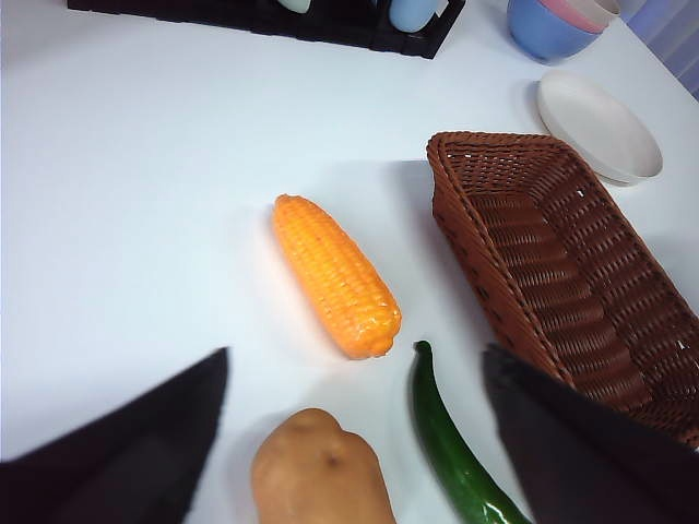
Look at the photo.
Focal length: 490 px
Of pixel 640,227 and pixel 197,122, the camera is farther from pixel 640,227.
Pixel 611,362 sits 0.417 m from the camera.
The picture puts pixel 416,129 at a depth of 0.543 m.
